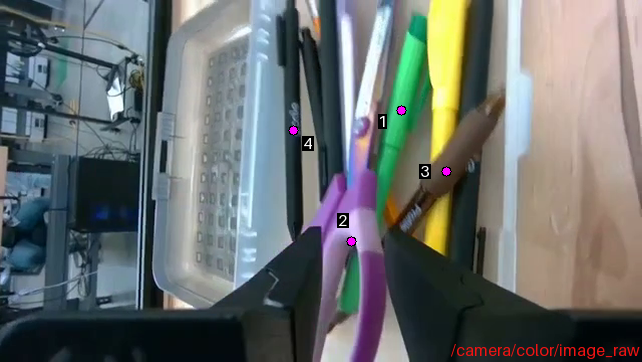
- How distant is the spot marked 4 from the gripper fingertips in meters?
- 0.095m.
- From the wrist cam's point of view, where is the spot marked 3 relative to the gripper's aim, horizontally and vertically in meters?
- Right by 0.038m, then up by 0.017m.
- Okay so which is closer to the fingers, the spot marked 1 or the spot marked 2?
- The spot marked 2.
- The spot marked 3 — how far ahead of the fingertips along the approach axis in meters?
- 0.024m.
